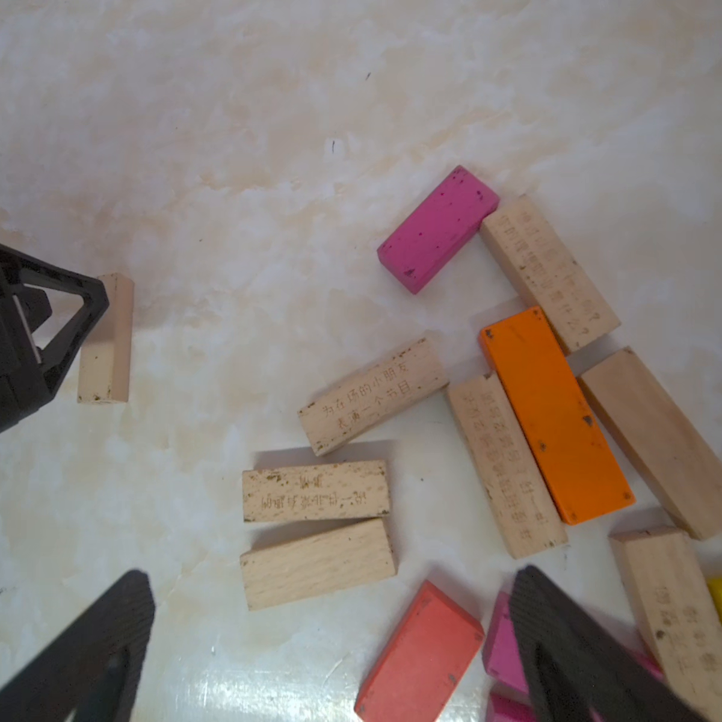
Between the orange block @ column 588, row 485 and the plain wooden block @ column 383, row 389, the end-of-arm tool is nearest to the plain wooden block.
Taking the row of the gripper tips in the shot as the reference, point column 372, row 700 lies below it.
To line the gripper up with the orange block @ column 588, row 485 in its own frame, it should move 4.5 inches to the right and 1.4 inches down.
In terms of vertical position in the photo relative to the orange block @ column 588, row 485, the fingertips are further down.
